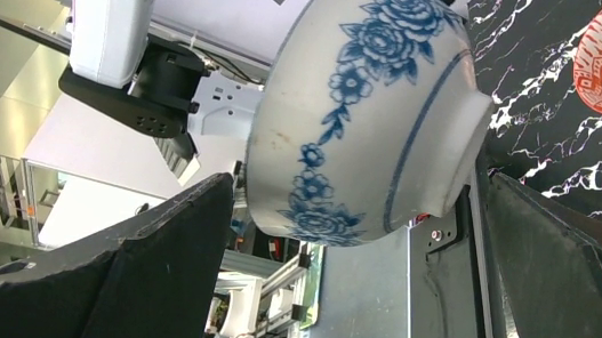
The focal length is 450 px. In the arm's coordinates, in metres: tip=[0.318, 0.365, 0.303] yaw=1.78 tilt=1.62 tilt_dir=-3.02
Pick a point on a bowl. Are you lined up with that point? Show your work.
Bowl: pixel (370, 122)
Spot straight below the gripper: (355, 179)
Gap right in the picture ≈ 0.026 m
Gap up in the picture ≈ -0.001 m
Picture right, in the arm's axes = (cos(yaw), sin(yaw)) = (cos(1.78), sin(1.78)) = (-0.208, 0.978)
Picture up, in the arm's axes = (-sin(yaw), cos(yaw)) = (-0.978, -0.208)
Move = gap right × picture right + gap up × picture up = 0.026 × (-0.208, 0.978) + (-0.001) × (-0.978, -0.208) = (-0.004, 0.026) m
Goal = tip + move = (0.318, 0.365) + (-0.004, 0.026) = (0.314, 0.391) m
Length of the move = √((-0.004)² + 0.026²) = 0.026 m
Lined up (within 0.02 m)? 0.026 ≥ 0.02, so no
